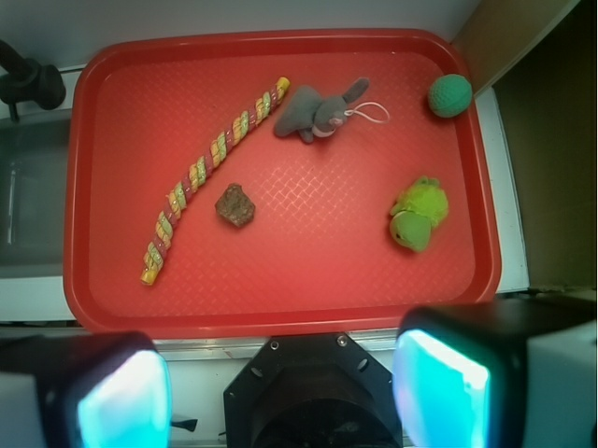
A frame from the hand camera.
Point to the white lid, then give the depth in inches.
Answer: I can't spot any white lid.
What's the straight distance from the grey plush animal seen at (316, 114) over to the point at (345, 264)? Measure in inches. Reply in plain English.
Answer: Straight line: 5.6 in.
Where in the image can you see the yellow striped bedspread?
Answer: I don't see the yellow striped bedspread anywhere in the frame.
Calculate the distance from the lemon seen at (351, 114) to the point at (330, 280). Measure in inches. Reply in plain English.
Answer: There isn't a lemon in this view.
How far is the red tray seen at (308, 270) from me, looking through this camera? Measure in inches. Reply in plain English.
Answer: Roughly 11.4 in.
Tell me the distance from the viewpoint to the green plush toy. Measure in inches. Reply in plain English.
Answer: Estimated at 10.7 in.
